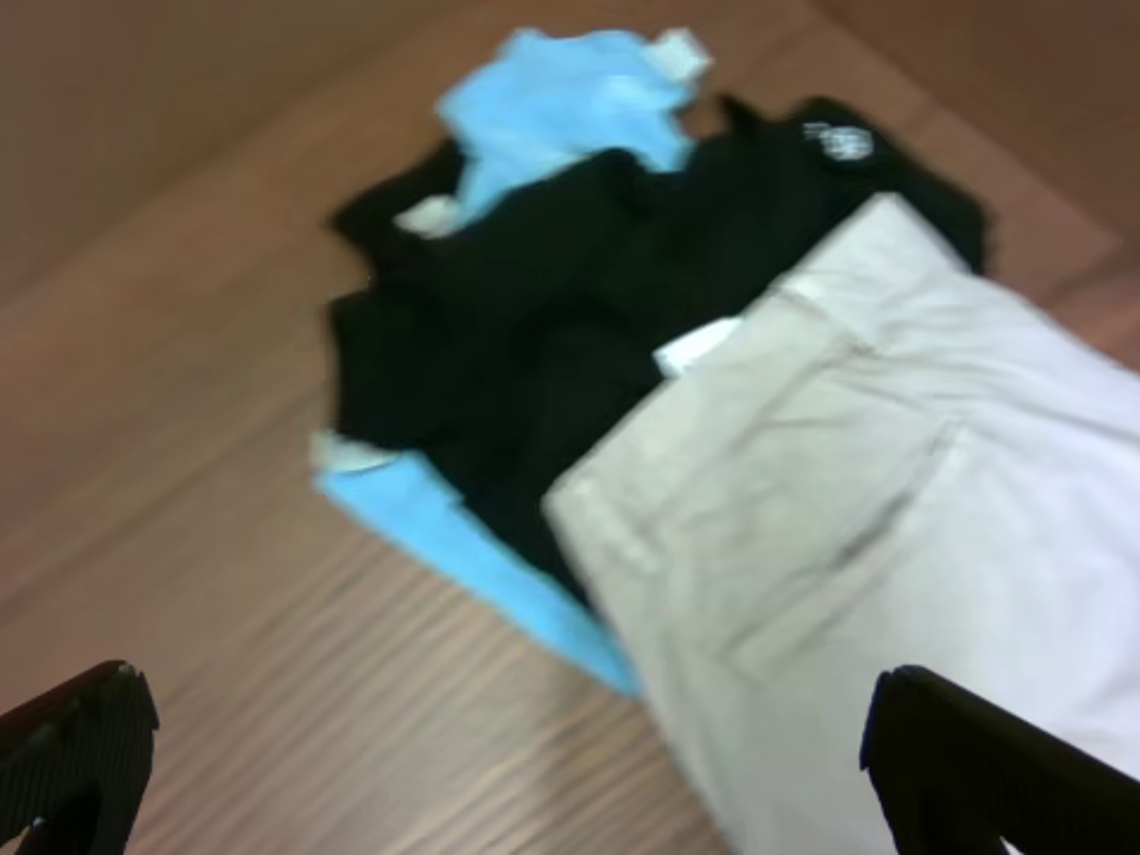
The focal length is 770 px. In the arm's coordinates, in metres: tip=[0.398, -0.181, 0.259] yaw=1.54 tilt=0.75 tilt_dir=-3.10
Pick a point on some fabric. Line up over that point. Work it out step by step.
Fabric: pixel (571, 98)
Where the gripper would land: (553, 686)
Gap right in the picture: about 0.014 m
Gap up in the picture: about 0.323 m
Picture right, in the arm's axes = (cos(yaw), sin(yaw)) = (cos(1.54), sin(1.54)) = (0.031, 1.000)
Picture up, in the arm's axes = (-sin(yaw), cos(yaw)) = (-1.000, 0.031)
Move = gap right * picture right + gap up * picture up = 0.014 * (0.031, 1.000) + 0.323 * (-1.000, 0.031) = (-0.323, 0.024) m
Target = tip + move = (0.398, -0.181) + (-0.323, 0.024) = (0.075, -0.157) m
Length of the move = sqrt((-0.323)^2 + 0.024^2) = 0.324 m
Lined up to begin with (within 0.02 m)? 0.324 >= 0.02, so no
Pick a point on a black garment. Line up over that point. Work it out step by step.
Black garment: pixel (511, 319)
Where the gripper would land: (553, 686)
Gap right in the picture: about -0.016 m
Gap up in the picture: about 0.157 m
Picture right, in the arm's axes = (cos(yaw), sin(yaw)) = (cos(1.54), sin(1.54)) = (0.031, 1.000)
Picture up, in the arm's axes = (-sin(yaw), cos(yaw)) = (-1.000, 0.031)
Move = gap right * picture right + gap up * picture up = -0.016 * (0.031, 1.000) + 0.157 * (-1.000, 0.031) = (-0.157, -0.011) m
Target = tip + move = (0.398, -0.181) + (-0.157, -0.011) = (0.241, -0.192) m
Length of the move = sqrt((-0.157)^2 + (-0.011)^2) = 0.157 m
Lined up to begin with (within 0.02 m)? 0.157 >= 0.02, so no
